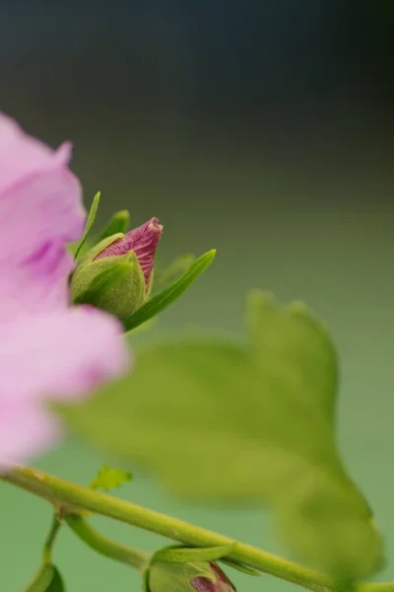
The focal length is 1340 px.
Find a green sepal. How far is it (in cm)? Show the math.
Pixel: (169, 292)
Edge pixels: (126, 330), (215, 254)
Span in the image = sqrt((215 - 126)^2 + (330 - 254)^2) = 117 px
Actual span ≈ 2.2 cm
Depth = focal length * actual span / span in the image = 1340 * 2.2 / 117 = 25.2 cm
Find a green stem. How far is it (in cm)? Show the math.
Pixel: (105, 544)
Edge pixels: (63, 518), (144, 565)
Span in the image = sqrt((144 - 63)^2 + (565 - 518)^2) = 94 px
Actual span ≈ 1.9 cm
Depth = focal length * actual span / span in the image = 1340 * 1.9 / 94 = 27.1 cm
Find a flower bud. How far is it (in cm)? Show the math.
Pixel: (118, 271)
Edge pixels: (90, 303), (160, 224)
Span in the image = sqrt((160 - 90)^2 + (303 - 224)^2) = 106 px
Actual span ≈ 1.9 cm
Depth = focal length * actual span / span in the image = 1340 * 1.9 / 106 = 24.0 cm
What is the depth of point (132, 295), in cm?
24.8
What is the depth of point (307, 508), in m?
0.188
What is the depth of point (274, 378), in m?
0.187
